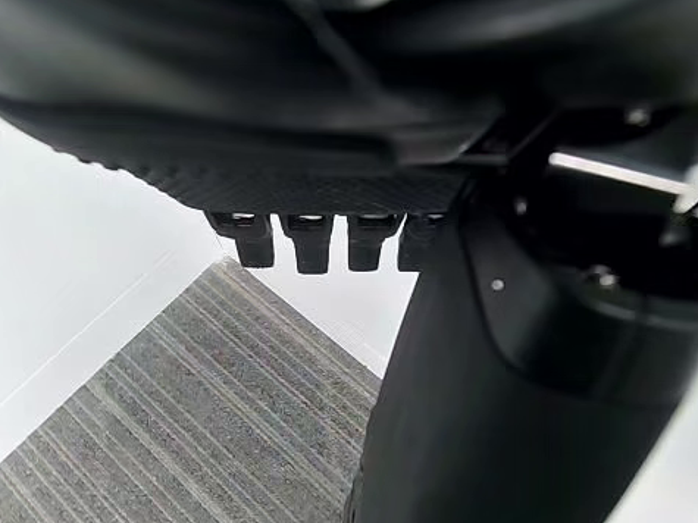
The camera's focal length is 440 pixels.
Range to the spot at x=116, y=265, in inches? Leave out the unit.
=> 21.7
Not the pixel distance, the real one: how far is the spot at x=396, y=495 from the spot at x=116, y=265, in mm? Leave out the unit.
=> 573
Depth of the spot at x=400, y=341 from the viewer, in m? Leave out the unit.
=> 0.067
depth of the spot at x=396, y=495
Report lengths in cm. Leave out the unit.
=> 6.3
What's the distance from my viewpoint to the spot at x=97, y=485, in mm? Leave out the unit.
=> 568
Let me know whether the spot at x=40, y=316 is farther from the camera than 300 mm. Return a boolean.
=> True
